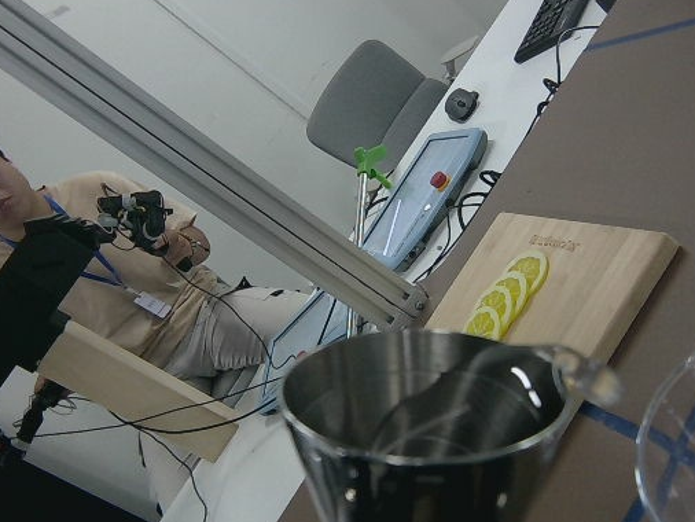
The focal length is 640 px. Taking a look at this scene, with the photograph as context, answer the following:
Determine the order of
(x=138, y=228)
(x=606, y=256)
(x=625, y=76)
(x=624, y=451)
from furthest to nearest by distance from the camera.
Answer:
(x=138, y=228) → (x=625, y=76) → (x=606, y=256) → (x=624, y=451)

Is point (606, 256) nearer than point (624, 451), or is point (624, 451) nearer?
point (624, 451)

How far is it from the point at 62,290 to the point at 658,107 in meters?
1.05

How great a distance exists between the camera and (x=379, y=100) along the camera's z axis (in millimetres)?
2134

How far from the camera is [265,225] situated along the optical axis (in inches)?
26.42

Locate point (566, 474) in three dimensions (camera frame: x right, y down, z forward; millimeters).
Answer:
(150, 147, 437)

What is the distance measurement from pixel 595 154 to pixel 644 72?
104 millimetres

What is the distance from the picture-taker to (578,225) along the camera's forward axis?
0.56 m

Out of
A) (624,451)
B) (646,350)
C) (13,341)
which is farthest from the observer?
(13,341)

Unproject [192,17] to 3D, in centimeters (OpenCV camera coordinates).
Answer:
(-59.4, -93.9, 245.9)

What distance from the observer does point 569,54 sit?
3.495 feet

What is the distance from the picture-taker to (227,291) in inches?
68.87

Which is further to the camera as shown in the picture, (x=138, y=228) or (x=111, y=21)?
(x=111, y=21)

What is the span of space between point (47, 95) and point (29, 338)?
73.9 cm

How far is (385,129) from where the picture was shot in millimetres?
2137

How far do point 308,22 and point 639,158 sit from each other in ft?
7.48

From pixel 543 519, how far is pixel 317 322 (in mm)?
803

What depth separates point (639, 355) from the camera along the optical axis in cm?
44.3

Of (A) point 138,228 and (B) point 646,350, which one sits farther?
(A) point 138,228

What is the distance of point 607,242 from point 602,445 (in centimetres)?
16.8

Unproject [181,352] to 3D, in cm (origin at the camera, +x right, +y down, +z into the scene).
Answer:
(-43.6, 24.1, 170.1)

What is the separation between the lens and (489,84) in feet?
4.22

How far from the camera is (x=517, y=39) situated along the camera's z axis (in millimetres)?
1313
